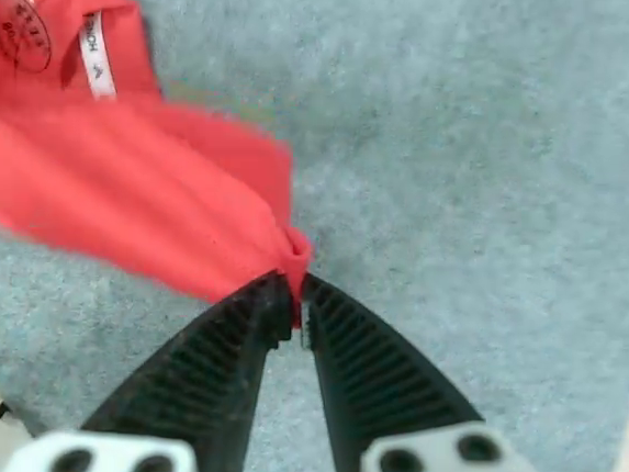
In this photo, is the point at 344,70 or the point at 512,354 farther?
the point at 512,354

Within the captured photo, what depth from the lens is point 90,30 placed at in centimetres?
21.9

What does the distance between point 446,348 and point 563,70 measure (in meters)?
0.183

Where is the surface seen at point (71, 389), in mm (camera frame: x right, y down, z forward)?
(-124, 78, 260)

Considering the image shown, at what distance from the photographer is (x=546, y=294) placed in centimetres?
32.8

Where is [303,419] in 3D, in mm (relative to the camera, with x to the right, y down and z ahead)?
(-6, 110, 302)

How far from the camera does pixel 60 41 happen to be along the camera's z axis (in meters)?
0.213

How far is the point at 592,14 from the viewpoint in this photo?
28.7 centimetres

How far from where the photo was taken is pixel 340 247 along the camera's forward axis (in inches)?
11.10

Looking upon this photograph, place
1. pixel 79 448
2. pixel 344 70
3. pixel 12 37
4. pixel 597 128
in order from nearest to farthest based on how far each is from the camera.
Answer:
pixel 79 448 < pixel 12 37 < pixel 344 70 < pixel 597 128

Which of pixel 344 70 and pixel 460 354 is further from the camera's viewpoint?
pixel 460 354

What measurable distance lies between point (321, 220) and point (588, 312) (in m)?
0.205

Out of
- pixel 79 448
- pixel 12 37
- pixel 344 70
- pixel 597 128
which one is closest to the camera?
pixel 79 448

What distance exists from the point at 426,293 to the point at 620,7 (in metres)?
0.206

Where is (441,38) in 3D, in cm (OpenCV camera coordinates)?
(6.9, -10.7, 26.8)

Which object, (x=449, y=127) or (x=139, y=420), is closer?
(x=139, y=420)

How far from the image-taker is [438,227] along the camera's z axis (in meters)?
0.296

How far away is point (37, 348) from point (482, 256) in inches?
9.89

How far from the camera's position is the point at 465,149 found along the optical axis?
0.288 metres

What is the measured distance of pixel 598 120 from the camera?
0.306 metres

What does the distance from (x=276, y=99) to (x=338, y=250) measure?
0.090m

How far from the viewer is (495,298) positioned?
1.045 ft
